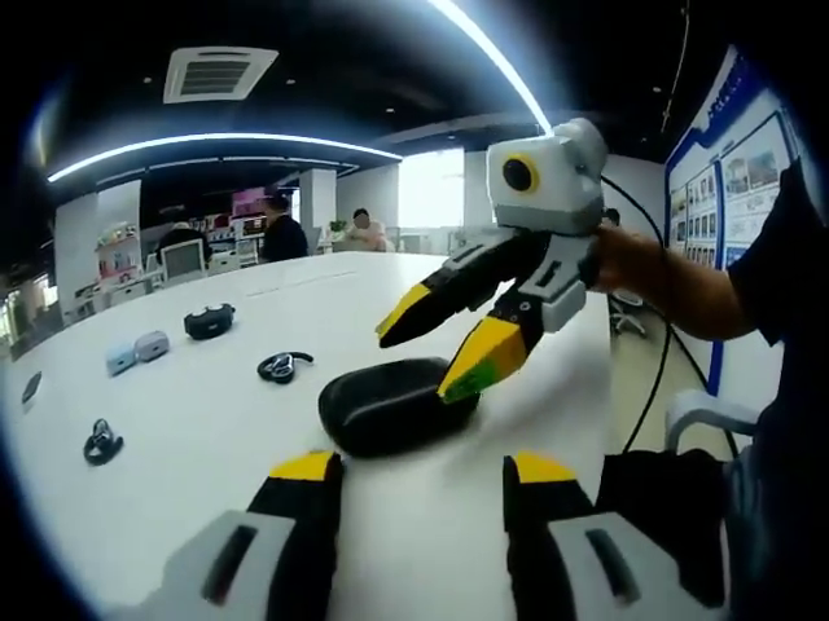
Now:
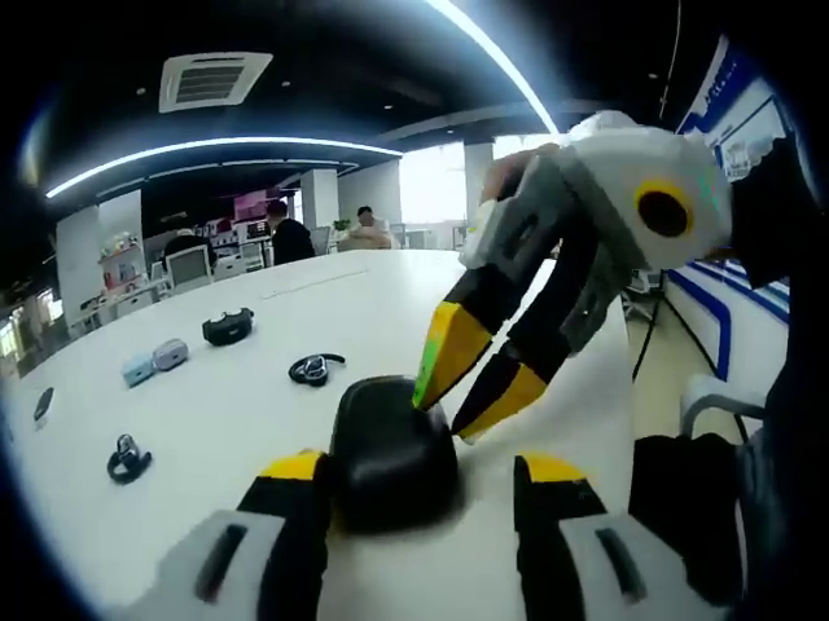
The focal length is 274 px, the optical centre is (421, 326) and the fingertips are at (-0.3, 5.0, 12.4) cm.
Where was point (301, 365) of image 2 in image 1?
[270, 362]
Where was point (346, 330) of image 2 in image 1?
[328, 329]
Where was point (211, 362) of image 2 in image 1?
[190, 355]
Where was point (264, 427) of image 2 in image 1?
[229, 419]
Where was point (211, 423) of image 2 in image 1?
[182, 412]
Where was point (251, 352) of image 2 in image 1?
[229, 347]
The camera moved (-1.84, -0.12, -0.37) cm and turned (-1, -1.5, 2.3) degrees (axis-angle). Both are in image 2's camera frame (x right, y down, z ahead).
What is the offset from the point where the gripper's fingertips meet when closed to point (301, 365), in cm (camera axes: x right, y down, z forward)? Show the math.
In image 1: (270, 362)
Lens distortion: too large to triangulate
Depth by eye: about 21.1 cm
Right of the camera: about -10.0 cm
Down from the camera: about 3.2 cm
From the fingertips = (right, down, depth) - fingertips = (-10.0, 3.2, 21.1) - (-0.3, 5.0, 12.4) = (-9.7, -1.8, 8.7) cm
Between the fingers? no
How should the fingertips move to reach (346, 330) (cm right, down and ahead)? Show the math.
In image 1: (328, 329)
Lens distortion: too large to triangulate
Depth by eye: about 29.6 cm
Right of the camera: about -8.3 cm
Down from the camera: about 0.5 cm
From the fingertips = (right, down, depth) - fingertips = (-8.3, 0.5, 29.6) - (-0.3, 5.0, 12.4) = (-8.0, -4.5, 17.2) cm
Between the fingers? no
